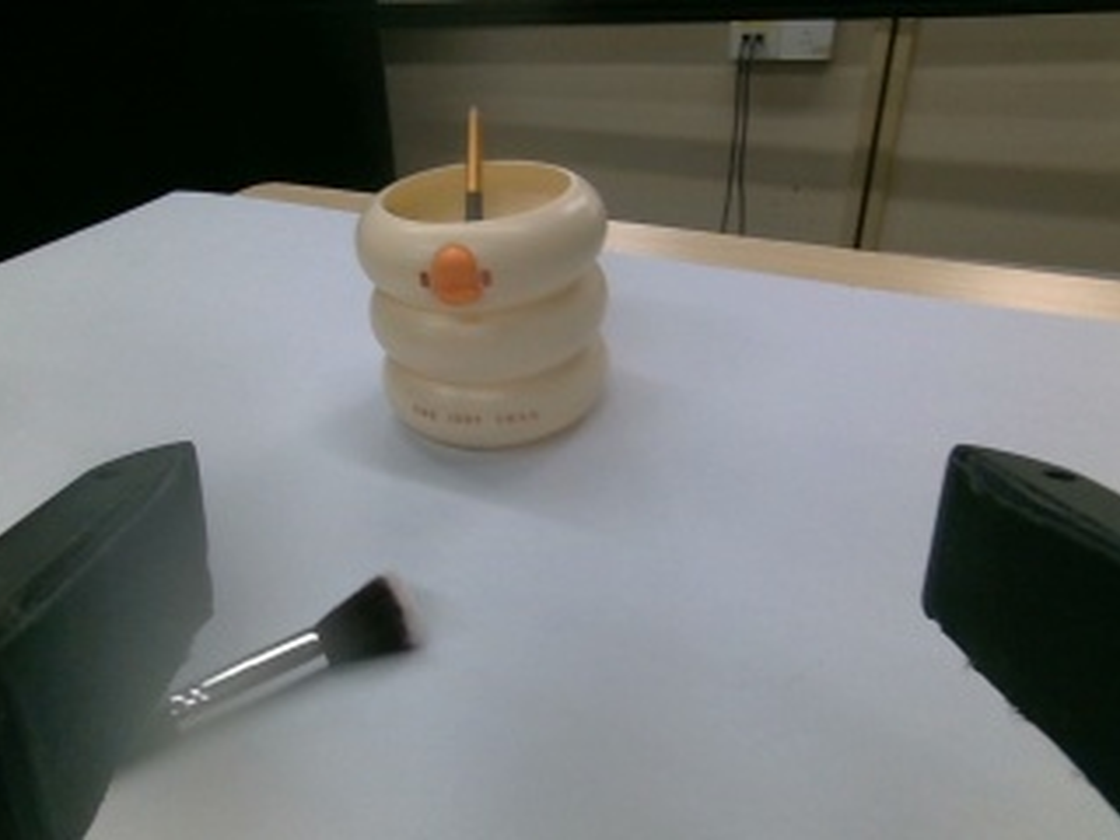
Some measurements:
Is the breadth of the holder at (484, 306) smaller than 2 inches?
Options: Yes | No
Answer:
No
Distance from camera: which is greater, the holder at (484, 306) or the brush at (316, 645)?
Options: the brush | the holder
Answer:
the holder
